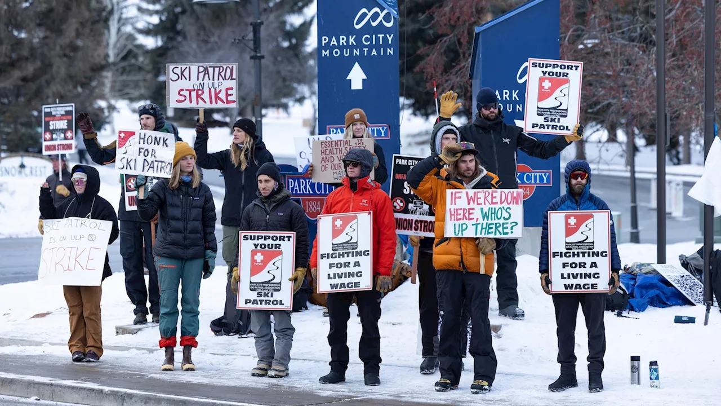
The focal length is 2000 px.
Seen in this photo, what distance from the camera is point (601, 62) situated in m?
36.1

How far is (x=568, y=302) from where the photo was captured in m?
16.4

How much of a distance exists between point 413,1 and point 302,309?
30500 mm

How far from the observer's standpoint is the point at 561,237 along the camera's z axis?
1656 centimetres

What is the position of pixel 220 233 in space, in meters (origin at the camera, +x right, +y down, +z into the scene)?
(-3.52, 0.77, 50.37)

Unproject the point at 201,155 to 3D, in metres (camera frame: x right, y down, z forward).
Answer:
(-1.57, -0.46, 19.80)

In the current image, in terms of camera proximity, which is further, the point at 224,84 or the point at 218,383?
the point at 224,84

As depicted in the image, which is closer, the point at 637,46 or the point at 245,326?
the point at 245,326

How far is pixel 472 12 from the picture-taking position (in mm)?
36594

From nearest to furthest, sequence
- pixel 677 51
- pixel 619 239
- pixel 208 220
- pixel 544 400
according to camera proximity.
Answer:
pixel 544 400
pixel 208 220
pixel 677 51
pixel 619 239

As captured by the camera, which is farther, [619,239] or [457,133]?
[619,239]

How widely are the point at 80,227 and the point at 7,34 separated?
57.5m

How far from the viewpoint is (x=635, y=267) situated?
23.9 metres

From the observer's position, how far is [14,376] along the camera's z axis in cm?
1730

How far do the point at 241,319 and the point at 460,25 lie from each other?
18.5m

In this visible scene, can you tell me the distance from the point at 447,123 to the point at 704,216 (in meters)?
5.24

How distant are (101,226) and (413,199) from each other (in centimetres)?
298

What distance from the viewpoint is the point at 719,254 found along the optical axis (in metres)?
21.7

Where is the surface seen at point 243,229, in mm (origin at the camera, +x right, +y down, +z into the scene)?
(-1046, 238, 17844)

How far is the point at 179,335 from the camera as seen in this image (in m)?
21.9

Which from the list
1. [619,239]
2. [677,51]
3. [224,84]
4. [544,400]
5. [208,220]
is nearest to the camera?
[544,400]

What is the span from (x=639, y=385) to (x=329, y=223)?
2.98m

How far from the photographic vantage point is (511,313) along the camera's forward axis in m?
20.8
